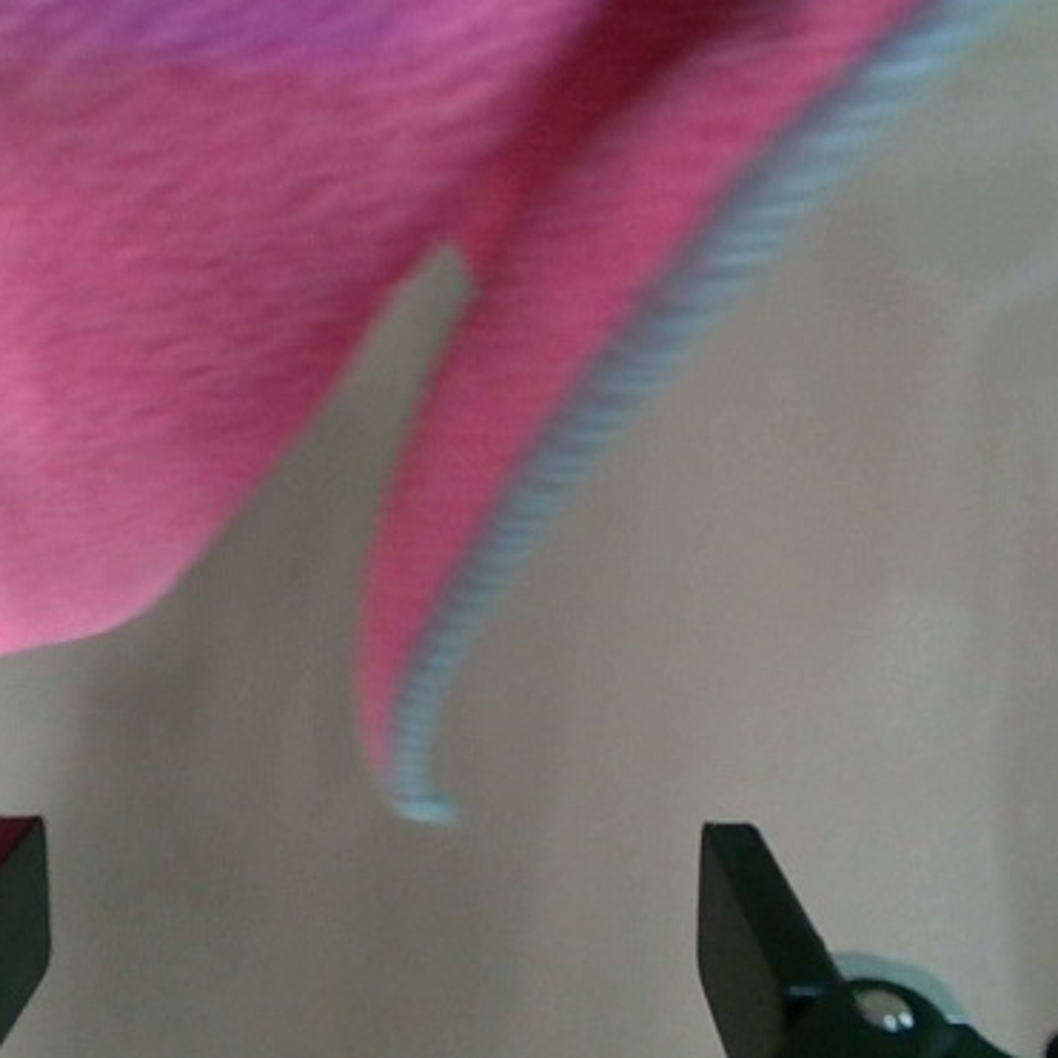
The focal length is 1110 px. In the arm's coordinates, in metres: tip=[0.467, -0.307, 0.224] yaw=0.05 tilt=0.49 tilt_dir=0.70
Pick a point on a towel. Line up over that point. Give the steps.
Towel: pixel (69, 67)
Where the gripper would land: (152, 742)
Gap right in the image ≈ -0.051 m
Gap up in the image ≈ 0.101 m
Image right, in the arm's axes = (cos(yaw), sin(yaw)) = (cos(0.05), sin(0.05)) = (0.999, 0.050)
Image up, in the arm's axes = (-sin(yaw), cos(yaw)) = (-0.050, 0.999)
Move = gap right · image right + gap up · image up = -0.051 · (0.999, 0.050) + 0.101 · (-0.050, 0.999) = (-0.056, 0.098) m
Target = tip + move = (0.467, -0.307) + (-0.056, 0.098) = (0.411, -0.209) m
Length of the move = √((-0.056)² + 0.098²) = 0.113 m
Already lined up (within 0.02 m)? 0.113 ≥ 0.02, so no
